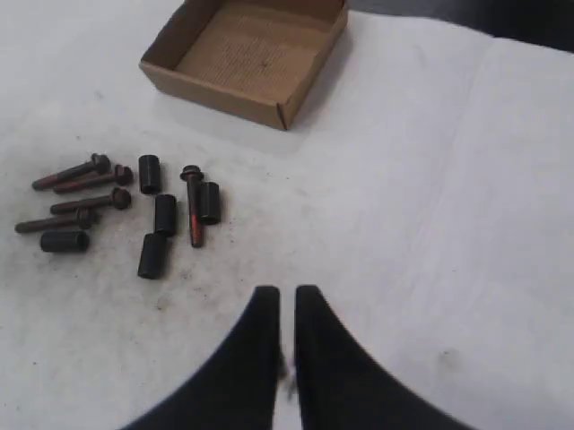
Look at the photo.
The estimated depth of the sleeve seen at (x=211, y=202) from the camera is 0.365 m.
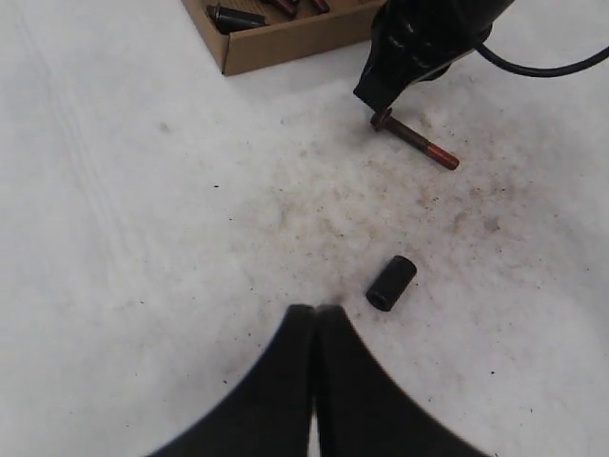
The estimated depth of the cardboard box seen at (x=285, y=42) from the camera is 0.344 m.
